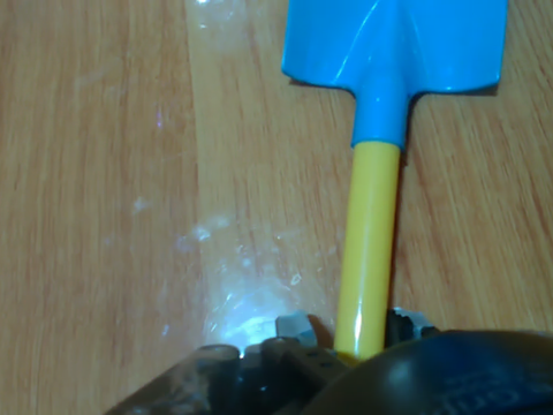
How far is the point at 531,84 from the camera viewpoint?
0.791ft

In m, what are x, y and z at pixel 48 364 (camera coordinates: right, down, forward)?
(-0.103, 0.071, 0.233)

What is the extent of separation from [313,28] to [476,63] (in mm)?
75

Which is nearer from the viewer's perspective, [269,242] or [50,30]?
[269,242]

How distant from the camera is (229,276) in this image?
0.235m

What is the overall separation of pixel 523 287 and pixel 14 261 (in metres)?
0.230

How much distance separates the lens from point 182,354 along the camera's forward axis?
0.228m

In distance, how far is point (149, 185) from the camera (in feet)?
0.824

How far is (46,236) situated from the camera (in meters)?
0.250

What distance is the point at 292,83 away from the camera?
25.6cm

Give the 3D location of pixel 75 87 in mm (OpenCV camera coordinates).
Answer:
(-105, -63, 271)

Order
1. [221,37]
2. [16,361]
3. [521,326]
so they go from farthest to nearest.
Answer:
[221,37] > [16,361] > [521,326]

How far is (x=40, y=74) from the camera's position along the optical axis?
276 mm

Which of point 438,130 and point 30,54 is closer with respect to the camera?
point 438,130

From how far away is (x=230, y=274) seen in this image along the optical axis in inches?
9.25

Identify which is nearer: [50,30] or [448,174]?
[448,174]

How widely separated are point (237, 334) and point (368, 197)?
0.269 feet

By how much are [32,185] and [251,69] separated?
4.88 inches

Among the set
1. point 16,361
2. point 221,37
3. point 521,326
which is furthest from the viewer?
point 221,37

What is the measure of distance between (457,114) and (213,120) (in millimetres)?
114

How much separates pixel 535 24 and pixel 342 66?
91 millimetres

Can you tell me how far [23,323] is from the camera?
240mm

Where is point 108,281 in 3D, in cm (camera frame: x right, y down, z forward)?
(-7.8, 3.5, 24.1)
